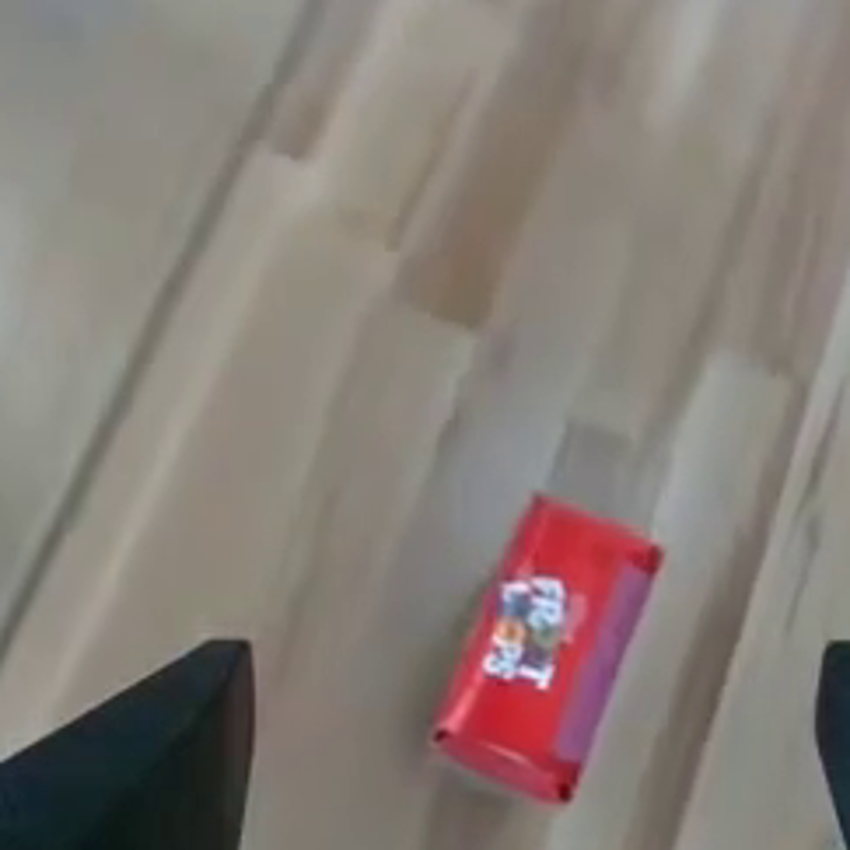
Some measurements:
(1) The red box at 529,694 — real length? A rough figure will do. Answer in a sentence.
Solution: I'd say 7 cm.
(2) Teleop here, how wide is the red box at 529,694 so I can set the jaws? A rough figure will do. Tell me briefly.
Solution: Maybe 4 cm.
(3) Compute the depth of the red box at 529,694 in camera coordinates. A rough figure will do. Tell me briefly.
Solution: Somewhere near 29 cm.
